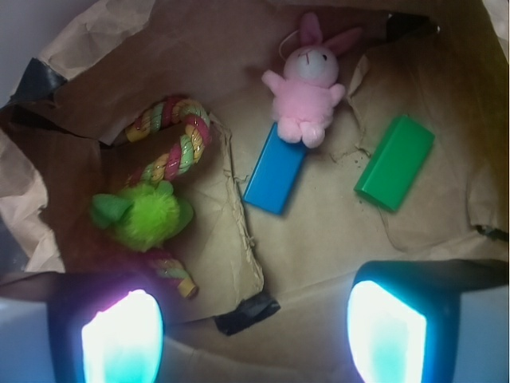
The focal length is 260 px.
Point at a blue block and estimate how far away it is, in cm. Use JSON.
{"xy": [280, 159], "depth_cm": 19.0}
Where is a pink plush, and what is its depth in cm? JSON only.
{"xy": [307, 92], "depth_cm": 17.4}
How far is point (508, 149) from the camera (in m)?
0.142
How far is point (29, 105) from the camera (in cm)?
12.2
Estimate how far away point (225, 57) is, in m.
0.188
